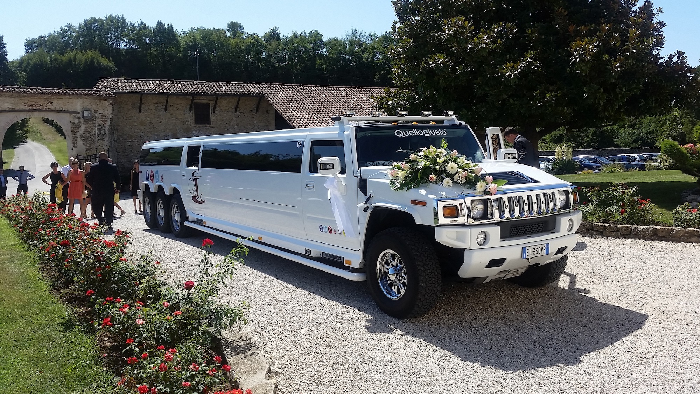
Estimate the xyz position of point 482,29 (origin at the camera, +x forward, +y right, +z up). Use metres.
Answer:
(13.38, 3.43, 4.35)

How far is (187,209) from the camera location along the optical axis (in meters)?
10.3

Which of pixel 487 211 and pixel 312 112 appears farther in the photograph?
pixel 312 112

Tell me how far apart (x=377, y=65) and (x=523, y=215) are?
6466 cm

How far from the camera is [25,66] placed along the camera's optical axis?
72.3m

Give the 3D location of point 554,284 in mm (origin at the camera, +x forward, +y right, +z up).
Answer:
(6527, 2588, -1103)

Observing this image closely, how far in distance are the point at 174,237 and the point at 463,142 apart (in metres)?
6.87

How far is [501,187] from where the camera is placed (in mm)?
5098

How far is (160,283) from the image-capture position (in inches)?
224

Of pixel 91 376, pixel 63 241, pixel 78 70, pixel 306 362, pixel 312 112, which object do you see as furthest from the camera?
pixel 78 70

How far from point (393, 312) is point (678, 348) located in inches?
101

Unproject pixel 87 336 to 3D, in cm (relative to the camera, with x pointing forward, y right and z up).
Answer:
(442, -224, -120)

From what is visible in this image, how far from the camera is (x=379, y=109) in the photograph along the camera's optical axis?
58.6 ft

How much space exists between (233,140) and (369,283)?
13.7 ft

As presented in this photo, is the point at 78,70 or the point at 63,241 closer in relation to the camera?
the point at 63,241

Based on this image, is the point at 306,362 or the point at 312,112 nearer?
the point at 306,362

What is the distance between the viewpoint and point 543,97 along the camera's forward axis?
42.1 ft

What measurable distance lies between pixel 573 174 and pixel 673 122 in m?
22.9

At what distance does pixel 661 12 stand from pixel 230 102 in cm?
2309

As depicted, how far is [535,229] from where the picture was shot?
5.34 meters

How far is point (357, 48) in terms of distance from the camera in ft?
248

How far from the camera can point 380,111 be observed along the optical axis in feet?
61.6

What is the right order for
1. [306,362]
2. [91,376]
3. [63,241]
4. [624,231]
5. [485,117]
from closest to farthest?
[91,376], [306,362], [63,241], [624,231], [485,117]
